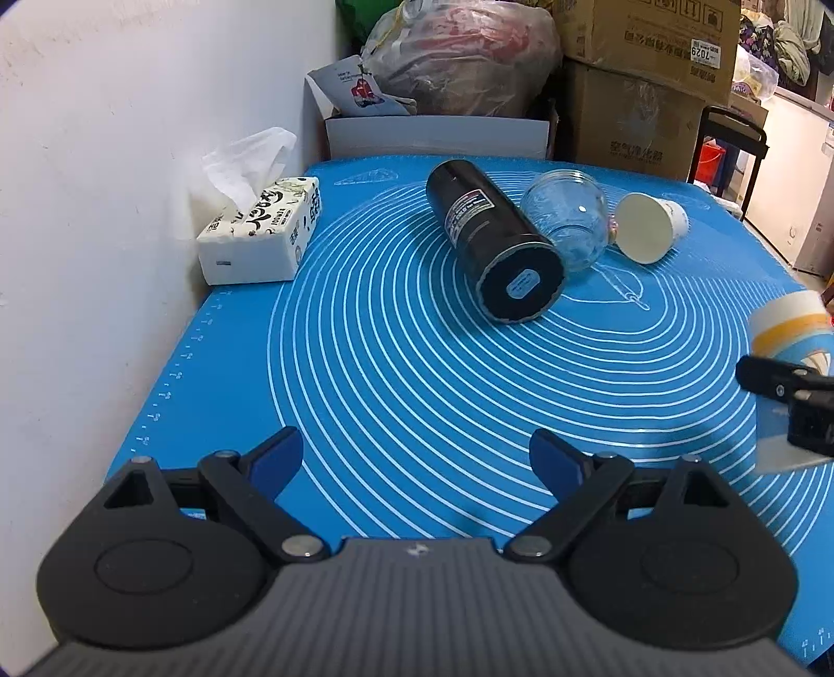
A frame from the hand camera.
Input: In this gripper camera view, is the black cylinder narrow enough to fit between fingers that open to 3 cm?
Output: No.
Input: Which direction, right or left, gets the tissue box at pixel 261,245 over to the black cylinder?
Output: right
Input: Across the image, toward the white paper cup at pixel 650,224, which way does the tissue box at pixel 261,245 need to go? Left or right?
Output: right
